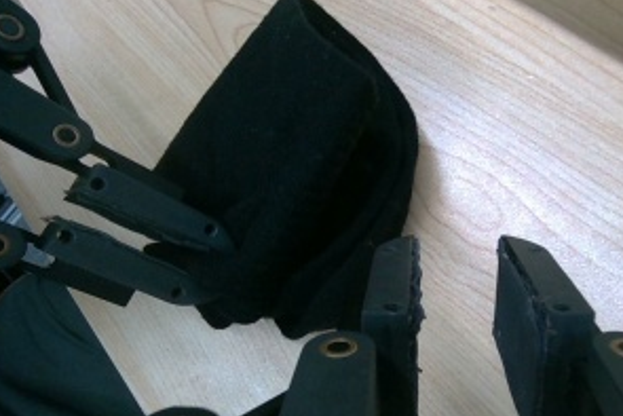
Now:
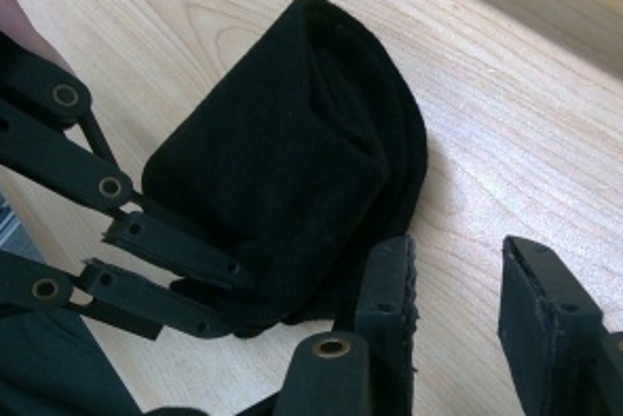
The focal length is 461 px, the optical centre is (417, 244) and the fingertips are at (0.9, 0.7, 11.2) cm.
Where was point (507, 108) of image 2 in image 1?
[549, 119]
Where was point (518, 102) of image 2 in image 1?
[560, 113]
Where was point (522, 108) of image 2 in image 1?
[565, 119]
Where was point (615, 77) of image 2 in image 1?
out of view
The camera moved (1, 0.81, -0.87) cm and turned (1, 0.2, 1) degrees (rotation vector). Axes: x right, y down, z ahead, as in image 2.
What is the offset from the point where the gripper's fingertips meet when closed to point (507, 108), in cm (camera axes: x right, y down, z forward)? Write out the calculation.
Same point in image 1: (549, 119)
Lens distortion: small
Without the rotation = (549, 119) rotated by (-1, -0.2, -1) degrees = (545, 125)
Disparity in x = 545 - 507 = 38 px
Pixels from centre = 545 - 417 = 128 px
Depth = (focal length × move right - pixels from centre × move ahead) / disparity = (461 × 1 - 128 × (-0.87)) / 38 = (461 - (-111.36)) / 38 = 572.36 / 38 = 15.1 cm
Right of the camera = (x - centre x) × depth / focal length = (507 - 417) × 15.1 / 461 = 2.9 cm
Down from the camera = (y - centre y) × depth / focal length = (108 - 244) × 15.1 / 461 = -4.5 cm
From the fingertips = (right, down, depth) - fingertips = (2.9, -4.5, 15.1) - (0.9, 0.7, 11.2) = (2.0, -5.2, 3.9) cm
Between the fingers? no
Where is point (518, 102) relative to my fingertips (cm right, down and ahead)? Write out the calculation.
Same point in image 1: (560, 113)
Lens distortion: small
Without the rotation = (560, 113) rotated by (-1, -0.2, -1) degrees = (555, 119)
Disparity in x = 555 - 518 = 37 px
Pixels from centre = 555 - 417 = 138 px
Depth = (focal length × move right - pixels from centre × move ahead) / disparity = (461 × 1 - 138 × (-0.87)) / 37 = (461 - (-120.06)) / 37 = 581.06 / 37 = 15.7 cm
Right of the camera = (x - centre x) × depth / focal length = (518 - 417) × 15.7 / 461 = 3.4 cm
Down from the camera = (y - centre y) × depth / focal length = (102 - 244) × 15.7 / 461 = -4.8 cm
From the fingertips = (right, down, depth) - fingertips = (3.4, -4.8, 15.7) - (0.9, 0.7, 11.2) = (2.5, -5.5, 4.5) cm
Between the fingers? no
